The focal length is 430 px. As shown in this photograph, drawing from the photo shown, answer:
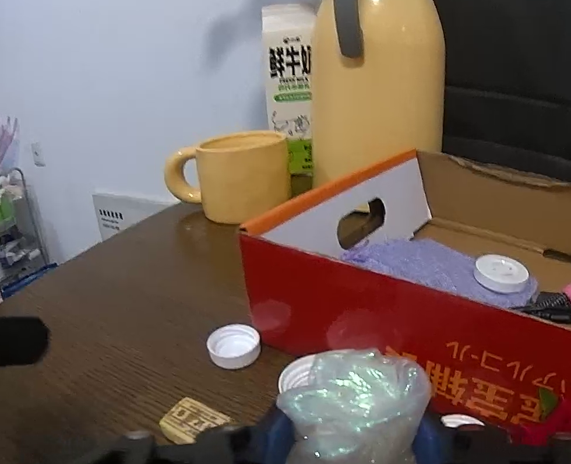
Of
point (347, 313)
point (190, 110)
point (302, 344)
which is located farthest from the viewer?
point (190, 110)

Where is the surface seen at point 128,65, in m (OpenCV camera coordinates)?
(-0.388, -0.412, 0.954)

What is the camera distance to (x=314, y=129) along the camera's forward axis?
0.450 metres

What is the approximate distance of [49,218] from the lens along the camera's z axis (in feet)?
4.880

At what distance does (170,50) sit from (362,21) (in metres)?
0.628

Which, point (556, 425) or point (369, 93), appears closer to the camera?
point (556, 425)

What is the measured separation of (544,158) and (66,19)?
1.260 meters

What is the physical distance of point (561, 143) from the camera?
0.411m

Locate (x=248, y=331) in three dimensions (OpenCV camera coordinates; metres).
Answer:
(-0.022, 0.058, 0.250)

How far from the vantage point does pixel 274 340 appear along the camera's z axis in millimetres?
242

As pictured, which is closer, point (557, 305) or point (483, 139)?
point (557, 305)

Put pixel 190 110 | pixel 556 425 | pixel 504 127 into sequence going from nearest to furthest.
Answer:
pixel 556 425 → pixel 504 127 → pixel 190 110

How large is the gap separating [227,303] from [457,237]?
0.687 feet

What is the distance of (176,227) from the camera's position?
441 mm

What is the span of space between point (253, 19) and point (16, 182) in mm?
1256

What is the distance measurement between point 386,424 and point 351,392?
1.7 centimetres

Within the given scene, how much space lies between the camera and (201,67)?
2.727 ft

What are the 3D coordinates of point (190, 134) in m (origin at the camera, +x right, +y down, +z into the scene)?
(-0.209, -0.213, 0.913)

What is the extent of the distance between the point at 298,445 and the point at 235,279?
22.4 cm

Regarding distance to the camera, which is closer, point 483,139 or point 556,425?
point 556,425

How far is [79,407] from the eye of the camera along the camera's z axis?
211mm

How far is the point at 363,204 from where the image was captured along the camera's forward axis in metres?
0.335

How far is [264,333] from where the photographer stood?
0.807 feet
